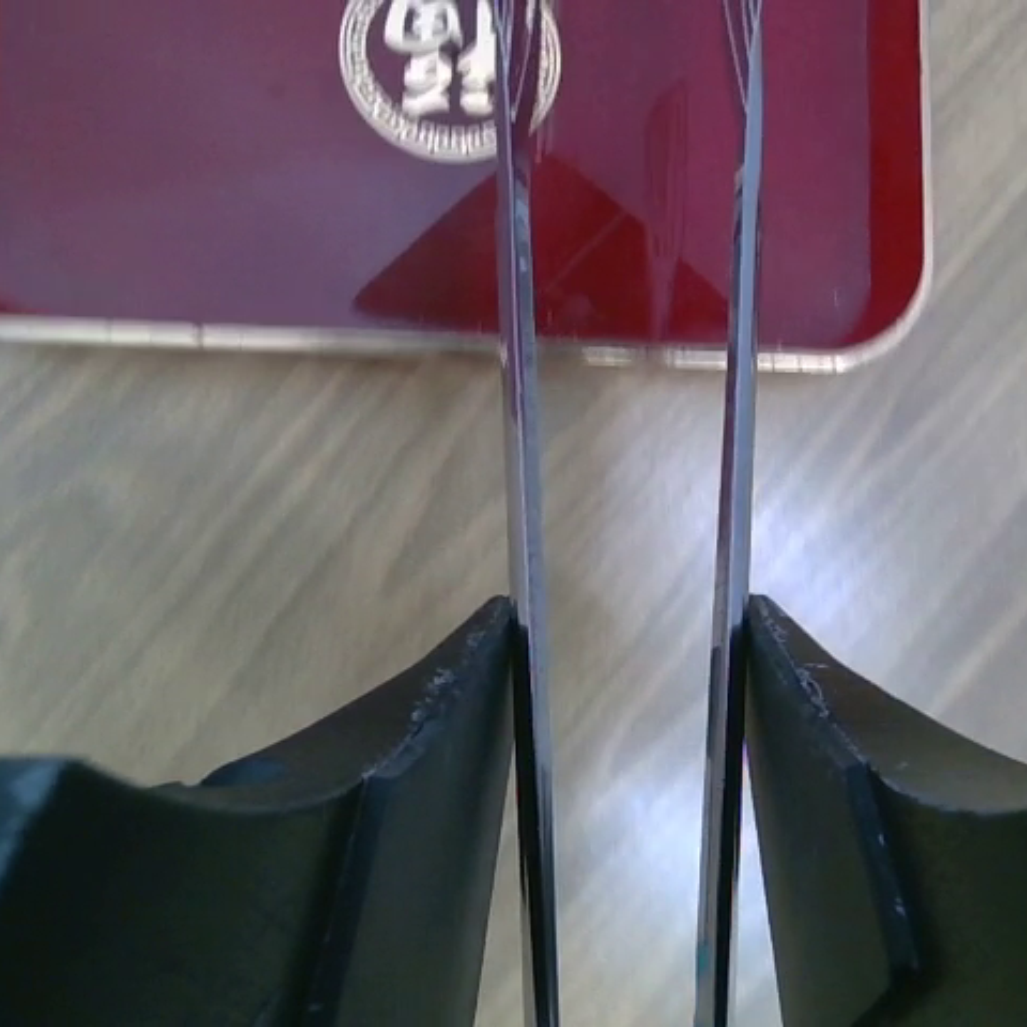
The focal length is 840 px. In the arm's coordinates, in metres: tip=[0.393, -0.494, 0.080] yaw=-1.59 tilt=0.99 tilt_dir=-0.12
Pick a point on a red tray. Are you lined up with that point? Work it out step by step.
Red tray: pixel (195, 172)
Going straight down, the gripper lands at: (590, 614)
Offset right in the image ≈ -0.097 m
Offset up in the image ≈ 0.108 m
Image right, in the arm's axes = (cos(yaw), sin(yaw)) = (cos(-1.59), sin(-1.59)) = (-0.019, -1.000)
Image up, in the arm's axes = (-sin(yaw), cos(yaw)) = (1.000, -0.019)
Move = offset right · image right + offset up · image up = -0.097 · (-0.019, -1.000) + 0.108 · (1.000, -0.019) = (0.110, 0.095) m
Goal = tip + move = (0.393, -0.494) + (0.110, 0.095) = (0.503, -0.399) m
Length of the move = √(0.110² + 0.095²) = 0.145 m
Lined up (within 0.02 m)? 0.145 ≥ 0.02, so no
